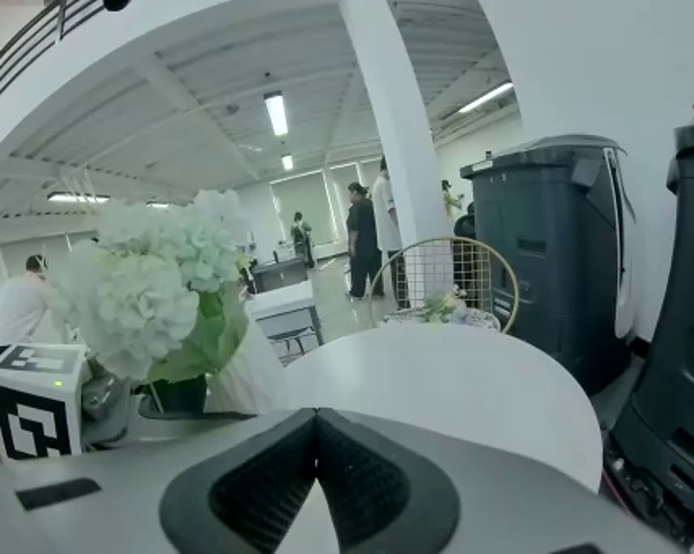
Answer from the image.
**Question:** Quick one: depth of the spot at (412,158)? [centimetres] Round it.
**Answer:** It's roughly 124 centimetres from the lens.

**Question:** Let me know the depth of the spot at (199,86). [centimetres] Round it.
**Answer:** It's roughly 183 centimetres from the lens.

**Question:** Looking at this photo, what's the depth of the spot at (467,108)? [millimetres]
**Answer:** That's 3529 millimetres.

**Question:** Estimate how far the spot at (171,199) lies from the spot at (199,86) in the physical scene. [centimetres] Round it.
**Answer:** Close to 293 centimetres.

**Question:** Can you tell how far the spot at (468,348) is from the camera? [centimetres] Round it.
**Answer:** Close to 41 centimetres.

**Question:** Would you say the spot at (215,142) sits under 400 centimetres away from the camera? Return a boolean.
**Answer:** True

